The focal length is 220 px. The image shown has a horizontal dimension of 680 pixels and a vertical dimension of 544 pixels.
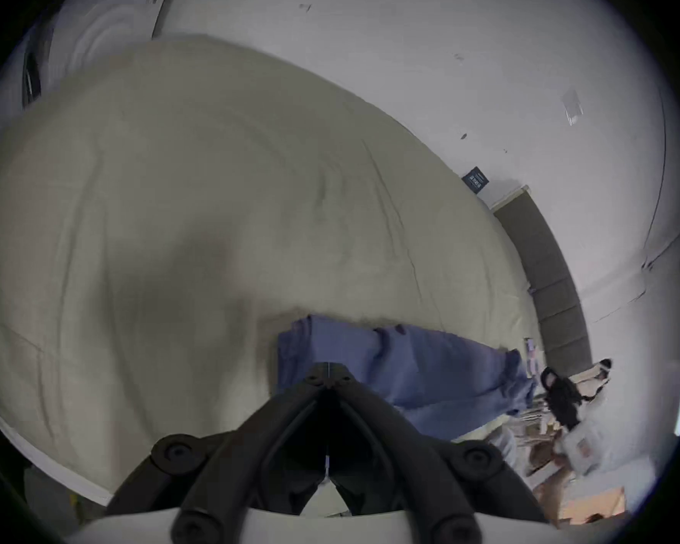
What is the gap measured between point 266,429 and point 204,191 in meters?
0.20

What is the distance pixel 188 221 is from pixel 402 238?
279 mm

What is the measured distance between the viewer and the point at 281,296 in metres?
0.17

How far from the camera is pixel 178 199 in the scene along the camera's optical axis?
15.1 centimetres

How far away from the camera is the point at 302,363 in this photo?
0.15 meters

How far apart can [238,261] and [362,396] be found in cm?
14.0

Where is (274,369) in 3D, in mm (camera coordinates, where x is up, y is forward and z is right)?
(-73, 148, -49)

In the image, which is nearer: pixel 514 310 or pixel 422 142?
pixel 514 310

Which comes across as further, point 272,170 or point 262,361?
point 272,170

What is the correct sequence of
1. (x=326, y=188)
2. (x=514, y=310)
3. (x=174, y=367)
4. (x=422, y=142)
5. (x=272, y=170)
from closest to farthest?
(x=174, y=367) < (x=272, y=170) < (x=326, y=188) < (x=514, y=310) < (x=422, y=142)

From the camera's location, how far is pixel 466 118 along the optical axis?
31.51 inches

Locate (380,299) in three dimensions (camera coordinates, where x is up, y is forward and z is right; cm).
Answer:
(-3.1, 24.2, 4.6)

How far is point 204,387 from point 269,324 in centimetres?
6.8

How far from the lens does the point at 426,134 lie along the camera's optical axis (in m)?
0.92

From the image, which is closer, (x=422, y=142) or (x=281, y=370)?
(x=281, y=370)

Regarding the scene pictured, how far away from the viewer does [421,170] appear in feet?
1.83

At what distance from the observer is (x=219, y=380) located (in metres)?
0.12

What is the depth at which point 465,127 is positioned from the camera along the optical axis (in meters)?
0.85

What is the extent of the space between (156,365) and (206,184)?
16.3 cm

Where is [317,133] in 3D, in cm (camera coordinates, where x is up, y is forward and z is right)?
(23.9, 32.5, -3.6)

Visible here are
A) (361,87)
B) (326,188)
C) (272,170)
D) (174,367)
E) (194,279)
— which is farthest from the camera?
(361,87)

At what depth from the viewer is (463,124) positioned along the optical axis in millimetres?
836

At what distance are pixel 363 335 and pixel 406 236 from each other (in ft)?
0.64
